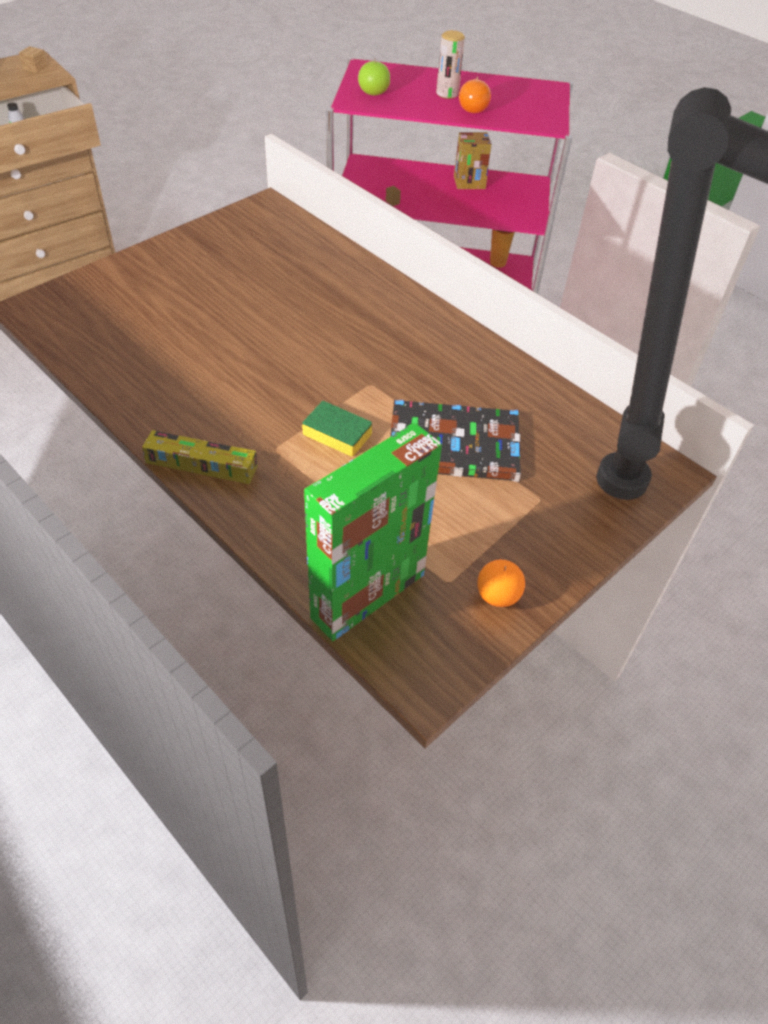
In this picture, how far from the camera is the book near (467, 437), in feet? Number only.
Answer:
5.1
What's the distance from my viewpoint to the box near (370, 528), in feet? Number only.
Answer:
3.7
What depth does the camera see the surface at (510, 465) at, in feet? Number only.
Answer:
4.9
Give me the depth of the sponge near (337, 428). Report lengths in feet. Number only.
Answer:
5.0
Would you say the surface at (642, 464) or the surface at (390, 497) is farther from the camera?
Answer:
surface at (642, 464)
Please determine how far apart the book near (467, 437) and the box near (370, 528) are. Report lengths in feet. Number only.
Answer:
1.5
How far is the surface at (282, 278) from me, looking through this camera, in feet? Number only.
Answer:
6.1
